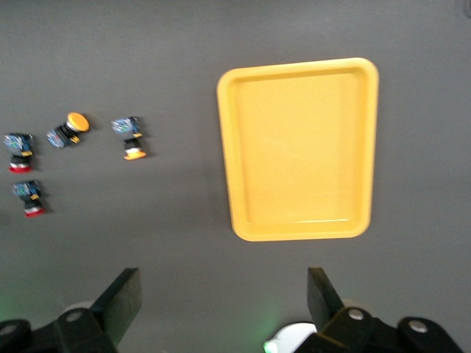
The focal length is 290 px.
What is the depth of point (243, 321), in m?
0.697
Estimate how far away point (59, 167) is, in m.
0.600
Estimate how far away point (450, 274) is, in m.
0.602
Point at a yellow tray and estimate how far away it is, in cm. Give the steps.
Position in the image: (299, 146)
Edges: (296, 63), (308, 239)
Apparent size = √((308 - 296)² + (239 - 63)²) = 176 px
Physical size ≈ 33.3 cm
Depth = focal length × physical size / apparent size = 290 × 33.3 / 176 = 54.9 cm
